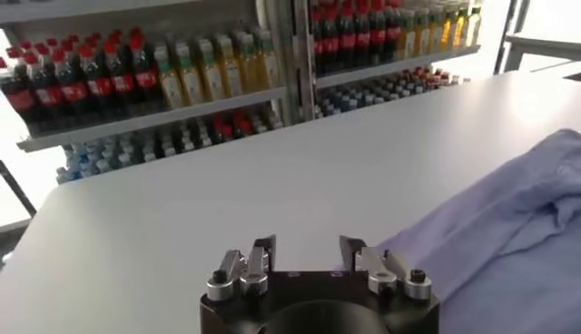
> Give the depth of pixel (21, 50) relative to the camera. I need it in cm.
Approximately 94 cm.
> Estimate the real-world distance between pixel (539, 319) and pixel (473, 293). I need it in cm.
Around 5 cm.
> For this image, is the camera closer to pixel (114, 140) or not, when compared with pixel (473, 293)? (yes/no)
no
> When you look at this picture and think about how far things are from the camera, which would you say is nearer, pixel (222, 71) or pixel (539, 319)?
Closer: pixel (539, 319)
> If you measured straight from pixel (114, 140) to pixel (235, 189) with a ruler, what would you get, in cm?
Looks like 92 cm.
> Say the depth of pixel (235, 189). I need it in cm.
49 cm from the camera.
